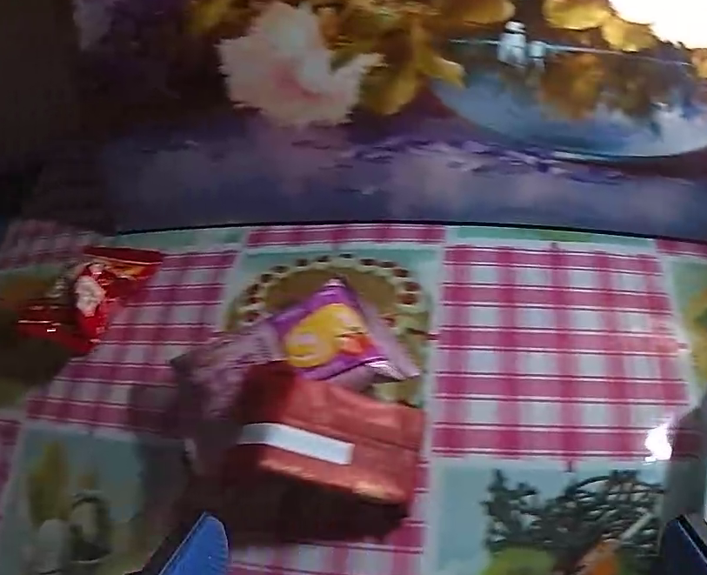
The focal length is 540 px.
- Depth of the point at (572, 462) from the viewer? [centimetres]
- 20.8 centimetres
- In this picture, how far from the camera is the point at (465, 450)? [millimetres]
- 222 millimetres
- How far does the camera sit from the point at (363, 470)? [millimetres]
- 195 millimetres
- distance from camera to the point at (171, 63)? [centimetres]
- 28.1 centimetres
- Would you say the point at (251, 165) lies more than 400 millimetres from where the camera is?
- nope
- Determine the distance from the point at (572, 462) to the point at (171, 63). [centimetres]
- 29.9 centimetres
